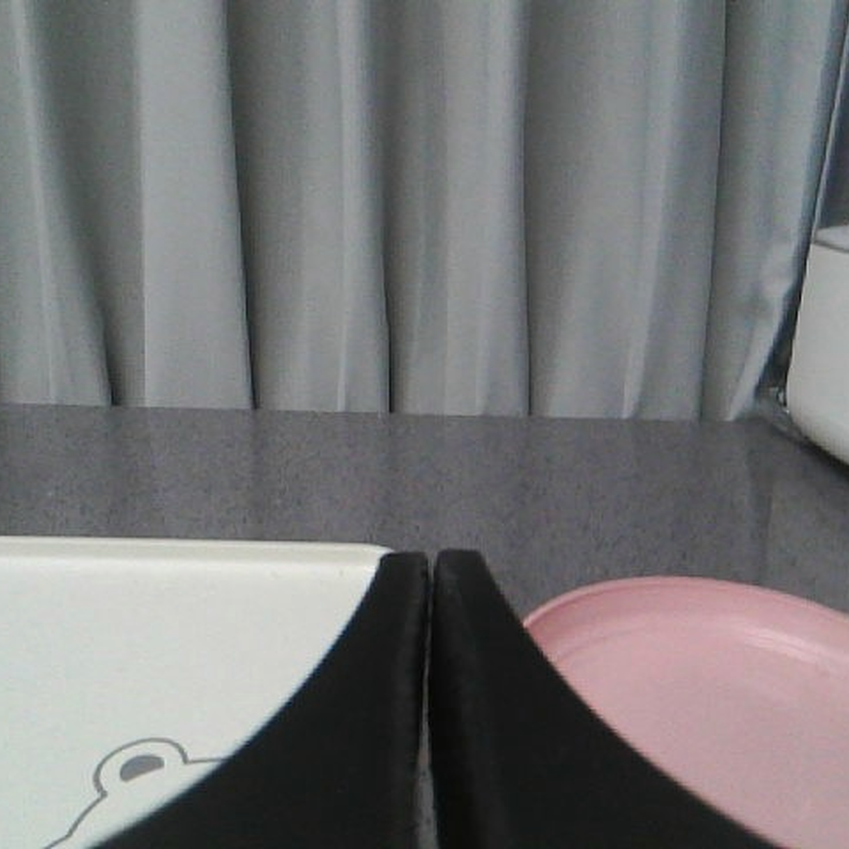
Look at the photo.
Input: What's the left-right and up-down distance between where the gripper is pointing and the pink plate?
Output: Right by 15.9 cm; down by 19.6 cm
Input: Determine the axial distance between the fingertips and the pink plate.
Output: 20.2 cm
